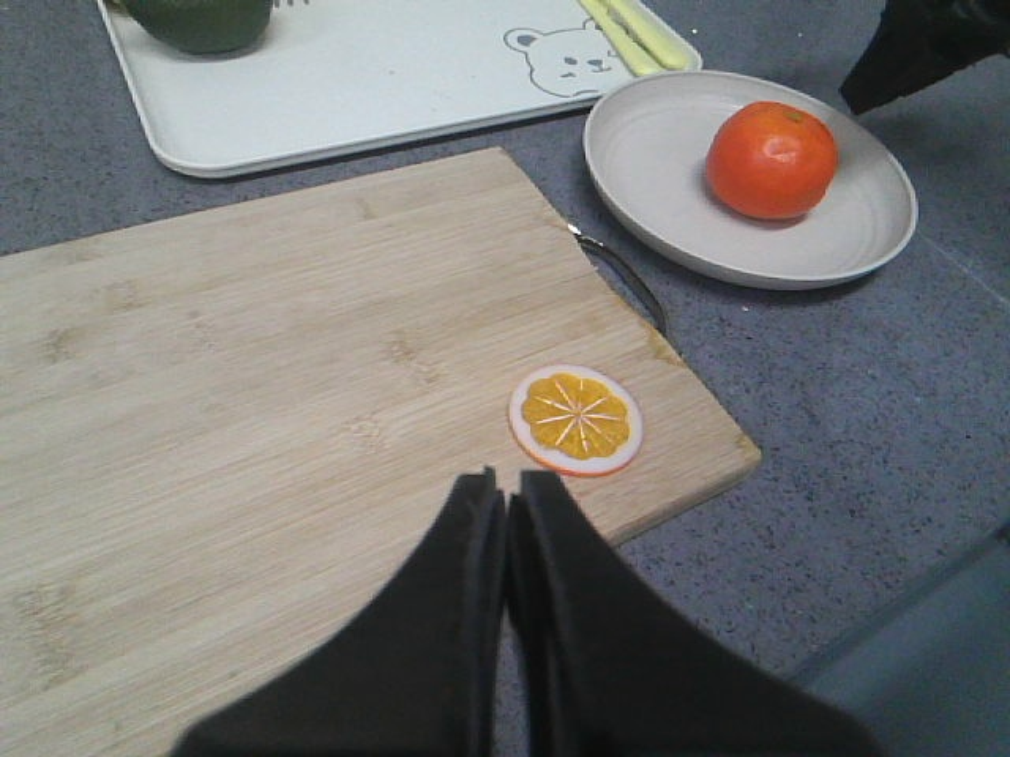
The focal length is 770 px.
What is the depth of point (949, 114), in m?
0.576
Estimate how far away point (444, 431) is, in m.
0.323
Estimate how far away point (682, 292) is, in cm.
41.9
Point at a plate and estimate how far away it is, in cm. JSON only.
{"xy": [650, 130], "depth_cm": 50.8}
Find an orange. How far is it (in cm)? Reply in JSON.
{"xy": [774, 153], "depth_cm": 42.9}
